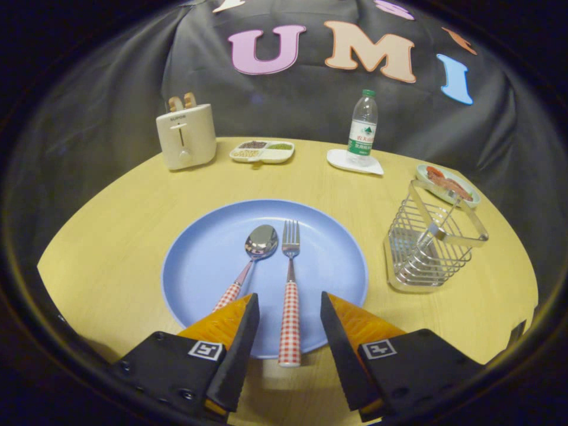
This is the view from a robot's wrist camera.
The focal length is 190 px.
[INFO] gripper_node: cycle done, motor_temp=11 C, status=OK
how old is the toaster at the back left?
Can't tell the toaster's age from a photo.

Distance of the divided snack dish located at <261, 151> from the lens?
466 mm

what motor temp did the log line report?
11 C

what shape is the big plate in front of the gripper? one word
Round

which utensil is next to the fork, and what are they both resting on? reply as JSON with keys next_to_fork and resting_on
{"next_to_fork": "spoon", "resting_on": "blue plate"}

What's the distance to the spot at pixel <142, 147> from the camera position?
713 mm

how far away is the blue plate located at <208, 260> from the camera in this shot
205 mm

